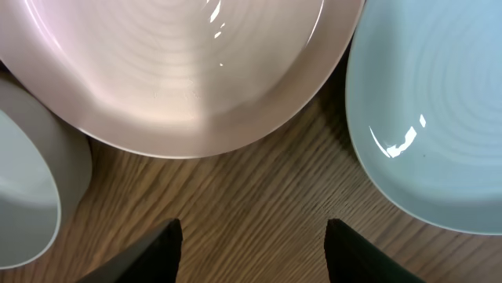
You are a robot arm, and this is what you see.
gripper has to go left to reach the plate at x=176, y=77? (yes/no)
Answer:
Yes.
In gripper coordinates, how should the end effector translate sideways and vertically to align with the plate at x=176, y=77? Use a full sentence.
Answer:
Aligning the claw with the plate at x=176, y=77 in the gripper's own frame takes 0.042 metres to the left and 0.043 metres up.
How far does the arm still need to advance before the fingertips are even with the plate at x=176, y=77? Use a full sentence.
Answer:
The along-axis distance from the fingertips to the plate at x=176, y=77 works out to 0.076 metres.
